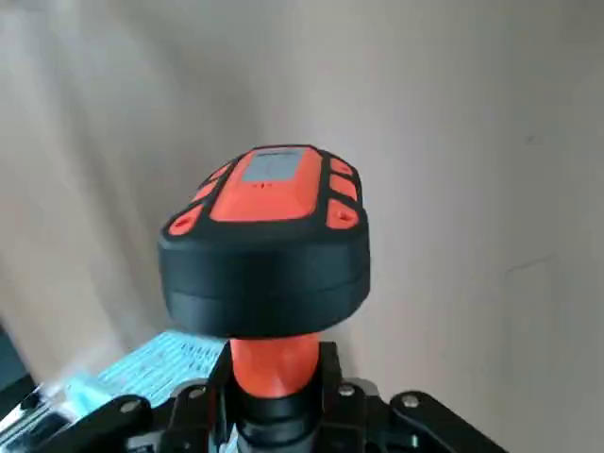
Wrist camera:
**Question:** What depth would a depth sensor at the camera report for the surface at (66, 34)?
**Answer:** Approximately 522 millimeters

**Question:** whether the surface at (200, 432) is farther from the viewer than the surface at (440, 92)
**Answer:** No

**Question:** How much distance separates the camera from the surface at (353, 89)?
**Answer:** Approximately 341 millimeters

**Question:** Could you estimate how far the surface at (414, 267) is from the camera?
**Answer:** Approximately 386 millimeters

**Question:** Is the surface at (84, 190) farther from the camera than the surface at (470, 303)?
**Answer:** Yes

**Question:** Please give distance of the surface at (66, 34) from the surface at (440, 92).
**Answer:** Approximately 531 millimeters

